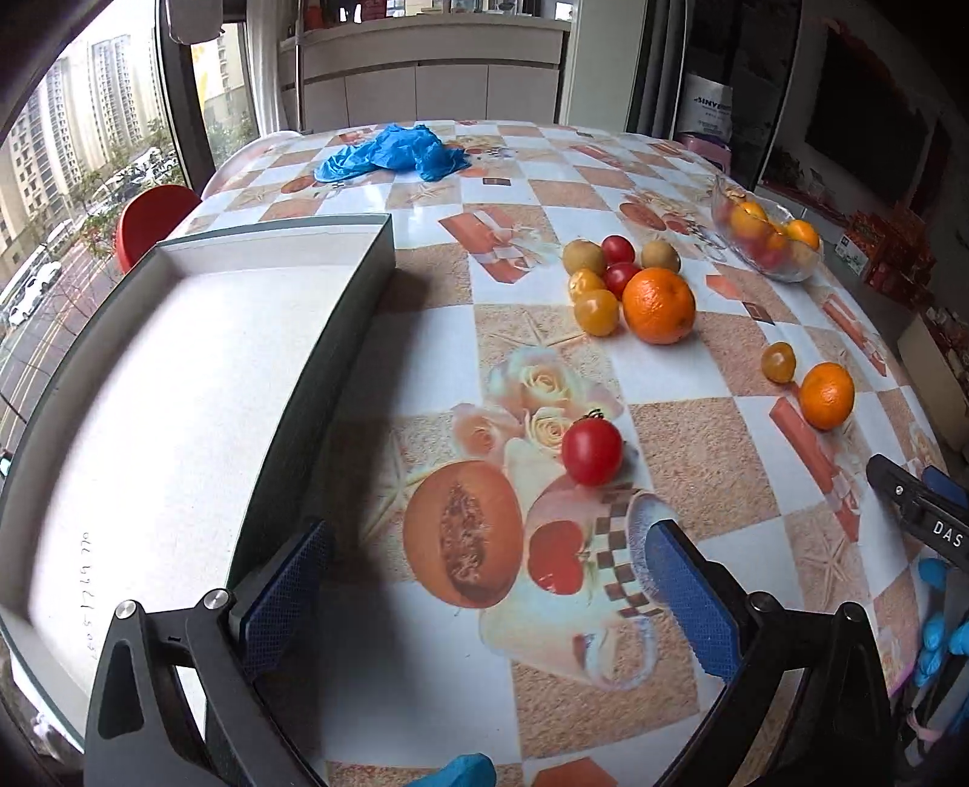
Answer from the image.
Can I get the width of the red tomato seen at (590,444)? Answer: 2.2 centimetres.
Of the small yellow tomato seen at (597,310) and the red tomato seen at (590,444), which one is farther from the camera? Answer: The small yellow tomato.
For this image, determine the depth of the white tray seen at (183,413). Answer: 13.9 centimetres.
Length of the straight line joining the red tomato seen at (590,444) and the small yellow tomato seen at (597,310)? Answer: 7.7 centimetres.
